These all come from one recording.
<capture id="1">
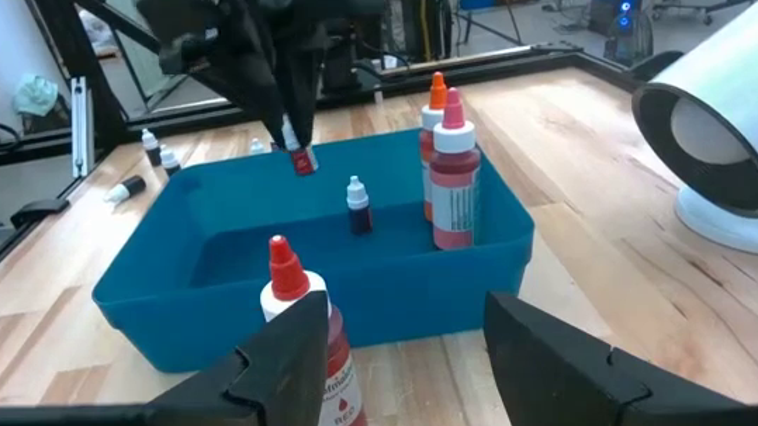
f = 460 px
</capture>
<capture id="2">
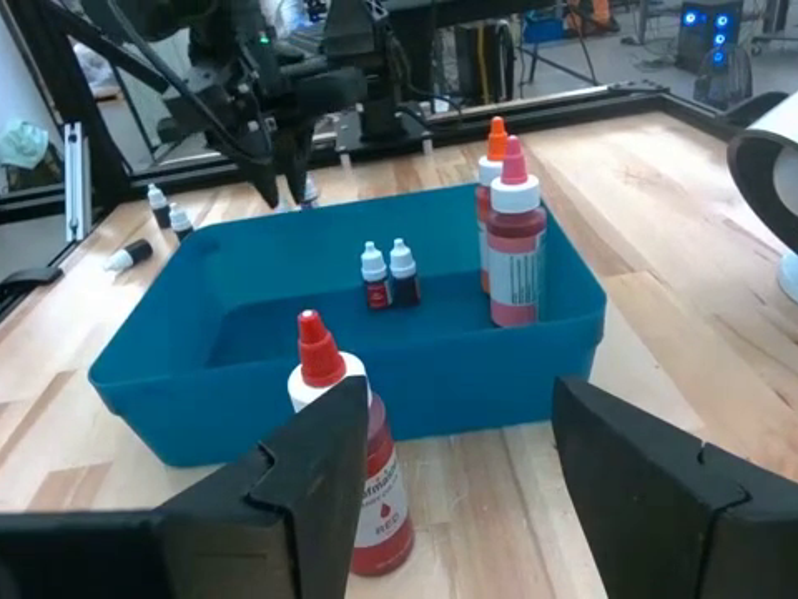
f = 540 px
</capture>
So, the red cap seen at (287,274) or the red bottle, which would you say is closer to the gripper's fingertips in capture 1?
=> the red cap
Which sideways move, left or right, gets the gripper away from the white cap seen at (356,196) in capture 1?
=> right
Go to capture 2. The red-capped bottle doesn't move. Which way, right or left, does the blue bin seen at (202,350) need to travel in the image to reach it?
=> right
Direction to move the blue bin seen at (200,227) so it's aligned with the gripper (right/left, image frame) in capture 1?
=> right
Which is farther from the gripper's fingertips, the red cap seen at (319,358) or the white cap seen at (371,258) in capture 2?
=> the white cap
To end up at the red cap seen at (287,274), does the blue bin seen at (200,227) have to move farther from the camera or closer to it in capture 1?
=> closer
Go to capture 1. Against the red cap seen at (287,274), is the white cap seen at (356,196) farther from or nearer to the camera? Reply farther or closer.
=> farther
